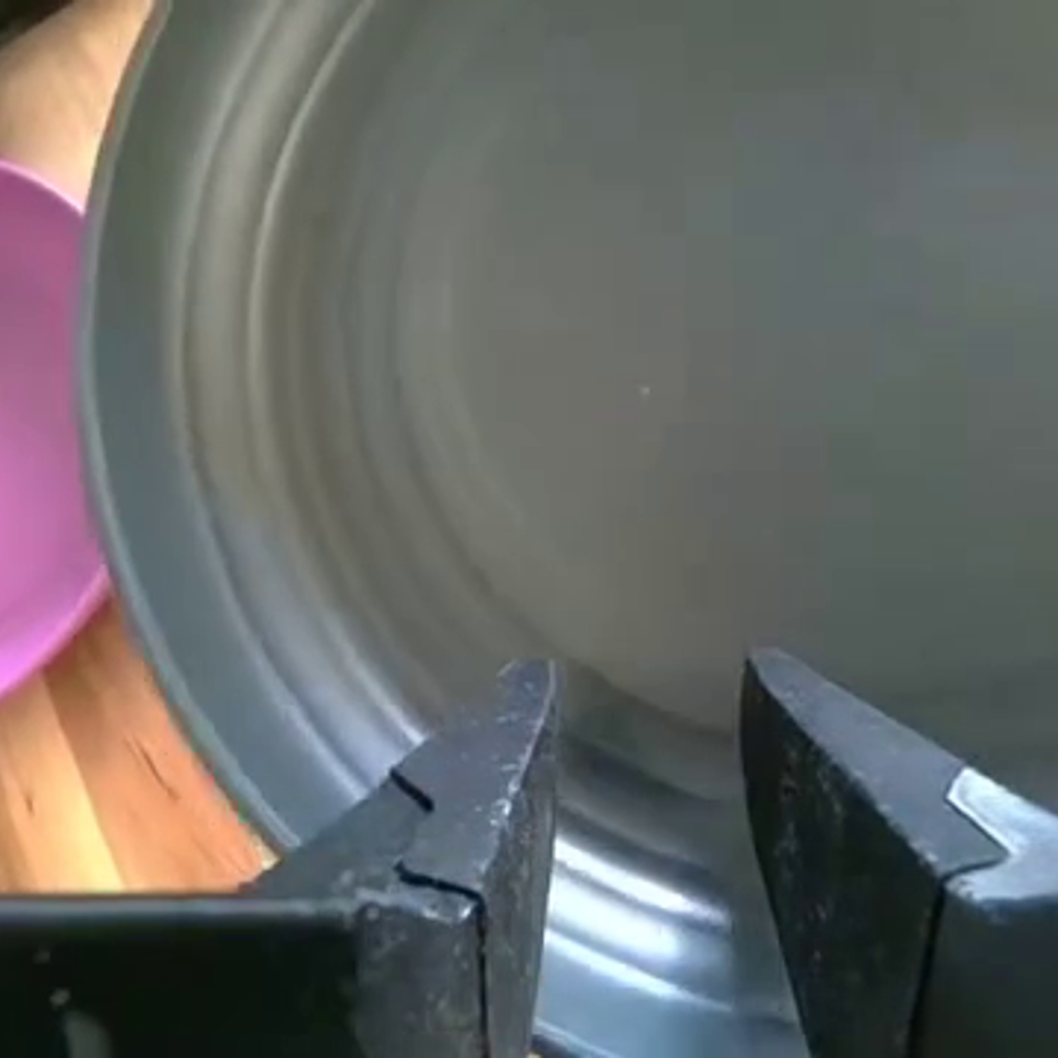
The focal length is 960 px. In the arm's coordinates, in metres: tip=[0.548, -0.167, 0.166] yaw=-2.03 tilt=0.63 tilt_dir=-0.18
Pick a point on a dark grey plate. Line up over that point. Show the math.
Dark grey plate: pixel (868, 415)
Going straight down, the gripper lands at: (666, 701)
Offset right in the image ≈ 0.027 m
Offset up in the image ≈ 0.037 m
Image right, in the arm's axes = (cos(yaw), sin(yaw)) = (cos(-2.03), sin(-2.03)) = (-0.443, -0.896)
Image up, in the arm's axes = (-sin(yaw), cos(yaw)) = (0.896, -0.443)
Move = offset right * image right + offset up * image up = 0.027 * (-0.443, -0.896) + 0.037 * (0.896, -0.443) = (0.021, -0.041) m
Target = tip + move = (0.548, -0.167) + (0.021, -0.041) = (0.569, -0.208) m
Length of the move = sqrt(0.021^2 + (-0.041)^2) = 0.046 m
Lined up before the move (within 0.02 m)? 0.046 >= 0.02, so no
